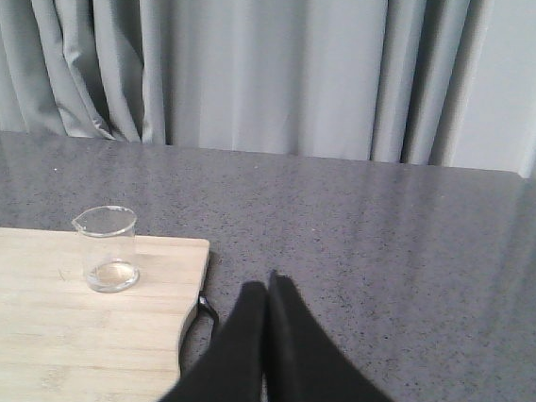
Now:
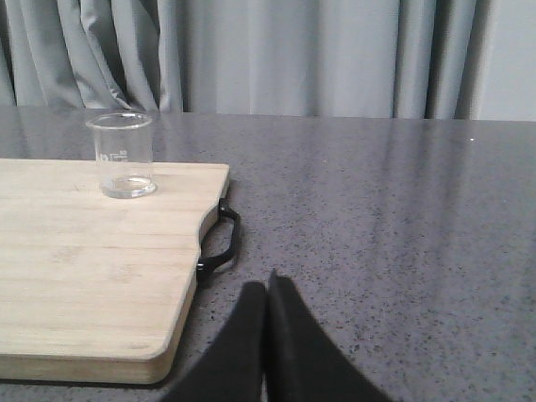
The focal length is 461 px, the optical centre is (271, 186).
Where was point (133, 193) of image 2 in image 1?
[116, 287]
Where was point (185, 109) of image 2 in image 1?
[168, 142]
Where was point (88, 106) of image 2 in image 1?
[70, 134]
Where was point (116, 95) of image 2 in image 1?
[99, 126]
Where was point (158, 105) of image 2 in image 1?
[140, 136]
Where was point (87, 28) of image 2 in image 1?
[70, 63]
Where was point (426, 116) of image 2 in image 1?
[402, 156]
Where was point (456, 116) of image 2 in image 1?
[431, 159]
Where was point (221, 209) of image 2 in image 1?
[200, 302]
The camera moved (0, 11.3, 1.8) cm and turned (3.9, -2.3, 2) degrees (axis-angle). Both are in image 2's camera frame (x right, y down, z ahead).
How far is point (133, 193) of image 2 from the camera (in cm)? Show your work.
Match in image 1: (116, 287)
Lens distortion: small
Corrected for the turn = (116, 287) rotated by (-3.9, 2.3, -2) degrees = (138, 324)
Parallax in y = 324 − 193 = 131 px
Pixels from centre = 324 − 186 = 138 px
Depth = (focal length × move down − pixels from centre × move ahead) ÷ parallax = (461 × 11.3 − 138 × 1.8) ÷ 131 = (5209.3 − 248.4) ÷ 131 = 4960.9 ÷ 131 = 37.9 cm
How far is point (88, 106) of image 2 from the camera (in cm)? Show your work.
Match in image 1: (70, 134)
Lens distortion: small
Corrected for the turn = (70, 134) rotated by (-3.9, 2.3, -2) degrees = (91, 173)
Parallax in y = 173 − 106 = 67 px
Pixels from centre = 173 − 186 = -13 px
Depth = (focal length × move down − pixels from centre × move ahead) ÷ parallax = (461 × 11.3 − (-13) × 1.8) ÷ 67 = (5209.3 − (-23.4)) ÷ 67 = 5232.7 ÷ 67 = 78.1 cm
